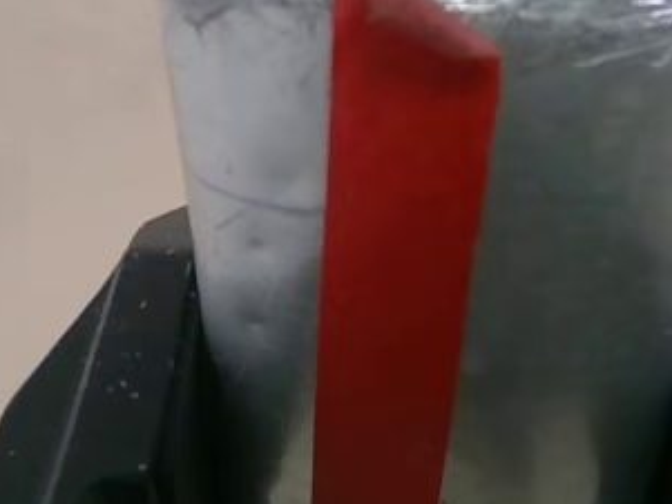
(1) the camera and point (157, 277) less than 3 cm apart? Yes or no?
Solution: no
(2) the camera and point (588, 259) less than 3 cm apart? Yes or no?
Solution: no
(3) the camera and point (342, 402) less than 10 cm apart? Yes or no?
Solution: yes
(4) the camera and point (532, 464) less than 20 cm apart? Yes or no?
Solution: yes
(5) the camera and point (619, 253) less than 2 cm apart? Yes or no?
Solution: no
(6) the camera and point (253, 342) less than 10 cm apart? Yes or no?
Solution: yes
